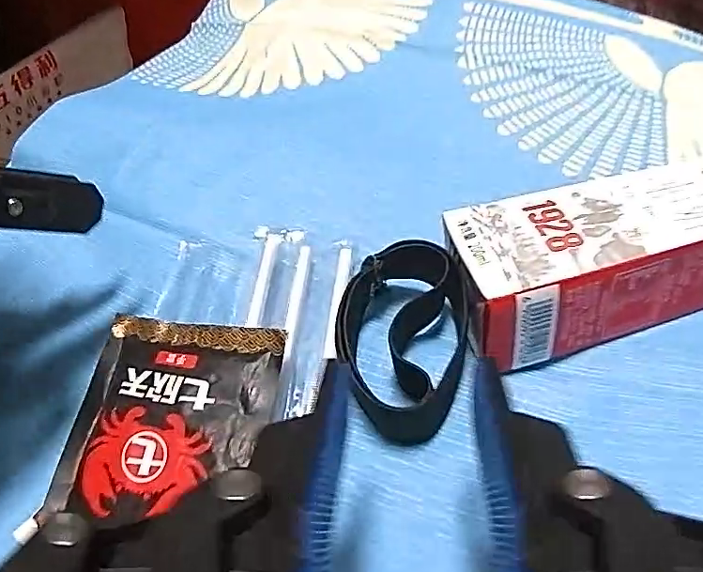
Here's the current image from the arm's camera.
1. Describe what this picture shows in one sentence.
A gripper with blue-lined jaws is held over a blue patterned cloth where a black packet, some clear-wrapped white sticks, a looped black strap and a red and white box are lying.
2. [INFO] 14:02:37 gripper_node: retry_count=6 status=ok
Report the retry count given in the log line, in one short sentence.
The retry count is 6.
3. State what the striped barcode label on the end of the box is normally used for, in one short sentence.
A barcode is normally scanned to identify a product, such as at a checkout.
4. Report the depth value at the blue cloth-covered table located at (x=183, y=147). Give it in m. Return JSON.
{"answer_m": 0.300}
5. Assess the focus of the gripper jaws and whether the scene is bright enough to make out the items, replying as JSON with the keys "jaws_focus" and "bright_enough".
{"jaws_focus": "blurry", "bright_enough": true}
